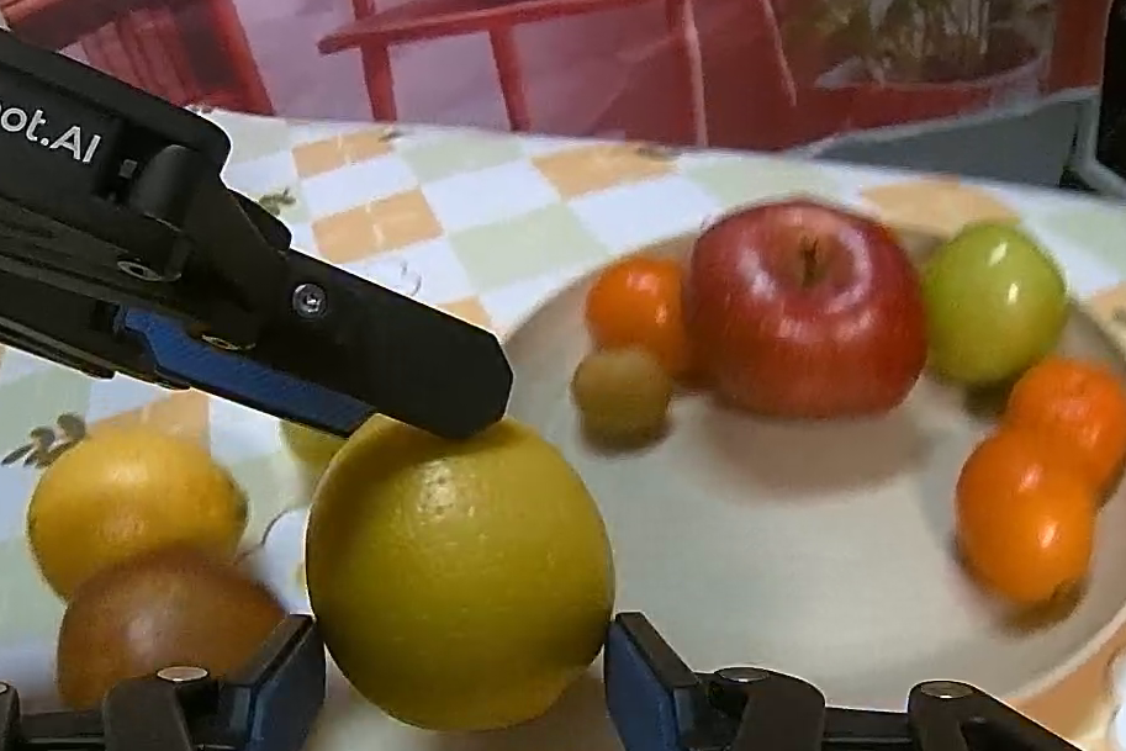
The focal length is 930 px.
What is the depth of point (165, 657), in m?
0.178
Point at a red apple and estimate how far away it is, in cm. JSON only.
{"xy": [810, 313], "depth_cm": 21.9}
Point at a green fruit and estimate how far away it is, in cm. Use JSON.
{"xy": [995, 307], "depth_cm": 22.6}
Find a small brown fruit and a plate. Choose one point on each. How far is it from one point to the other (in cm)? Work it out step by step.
Small brown fruit: pixel (622, 393), depth ~ 26.2 cm
Plate: pixel (755, 541), depth ~ 23.2 cm
Offset across the image ~ 5.0 cm
Depth offset = 26.2 - 23.2 = 3.0 cm
Total distance = sqrt(offset across the image**2 + depth offset**2) = sqrt(5.0**2 + 3.0**2) = 5.8 cm
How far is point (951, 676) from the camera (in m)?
0.184
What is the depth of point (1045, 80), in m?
0.947
